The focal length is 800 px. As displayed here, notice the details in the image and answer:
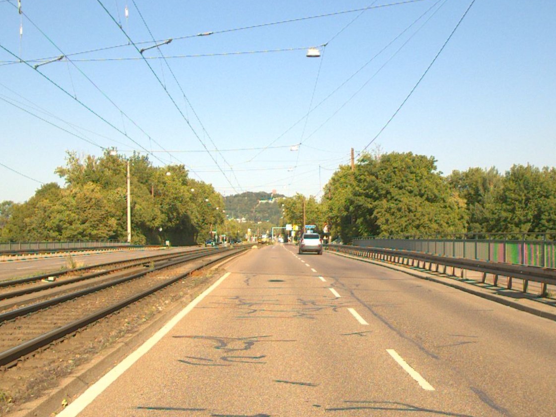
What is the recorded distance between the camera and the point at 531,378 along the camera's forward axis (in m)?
8.75

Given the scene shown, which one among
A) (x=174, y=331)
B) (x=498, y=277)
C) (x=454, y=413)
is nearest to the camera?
(x=454, y=413)

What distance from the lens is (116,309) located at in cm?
1471

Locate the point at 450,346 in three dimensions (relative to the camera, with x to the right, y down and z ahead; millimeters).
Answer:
(2430, 1851, 11266)

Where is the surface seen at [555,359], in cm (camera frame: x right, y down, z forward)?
(351, 182, 1005)

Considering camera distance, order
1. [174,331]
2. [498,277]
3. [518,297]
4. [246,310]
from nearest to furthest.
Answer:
[174,331] → [246,310] → [518,297] → [498,277]

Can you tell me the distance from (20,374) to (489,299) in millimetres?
12759

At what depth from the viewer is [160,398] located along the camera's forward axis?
7.58m

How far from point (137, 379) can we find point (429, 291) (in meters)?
14.0

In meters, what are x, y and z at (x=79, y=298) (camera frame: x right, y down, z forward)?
(-4.36, 1.89, 17.76)

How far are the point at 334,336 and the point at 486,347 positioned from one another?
234cm

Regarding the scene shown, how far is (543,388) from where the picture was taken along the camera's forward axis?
26.9 ft

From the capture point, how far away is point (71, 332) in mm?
11405

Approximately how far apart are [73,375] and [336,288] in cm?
1487

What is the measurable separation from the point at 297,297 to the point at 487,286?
5.50 metres

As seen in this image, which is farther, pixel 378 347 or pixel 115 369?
pixel 378 347

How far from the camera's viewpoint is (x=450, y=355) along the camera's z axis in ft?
34.2

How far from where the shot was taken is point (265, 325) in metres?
13.7

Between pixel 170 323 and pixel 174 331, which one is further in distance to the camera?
pixel 170 323

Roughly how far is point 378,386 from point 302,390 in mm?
842

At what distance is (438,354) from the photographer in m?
10.6

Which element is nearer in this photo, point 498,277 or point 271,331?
point 271,331

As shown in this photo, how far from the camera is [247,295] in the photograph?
769 inches
